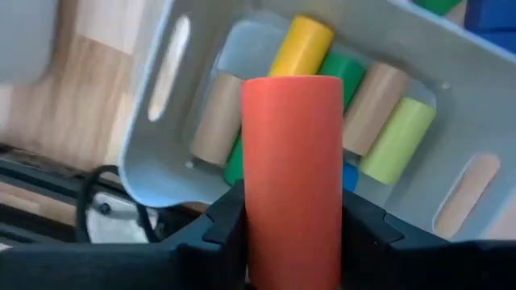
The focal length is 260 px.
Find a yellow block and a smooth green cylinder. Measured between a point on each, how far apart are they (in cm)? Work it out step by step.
Yellow block: at (309, 39), depth ~ 16.3 cm
Smooth green cylinder: at (384, 163), depth ~ 18.0 cm
Difference in the image plane ~ 9.7 cm
Depth difference = 18.0 - 16.3 = 1.7 cm
Total distance = sqrt(difference in the image plane**2 + depth difference**2) = sqrt(9.7**2 + 1.7**2) = 9.8 cm
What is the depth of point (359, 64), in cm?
16.9
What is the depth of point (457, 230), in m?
0.227
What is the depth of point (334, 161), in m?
0.071
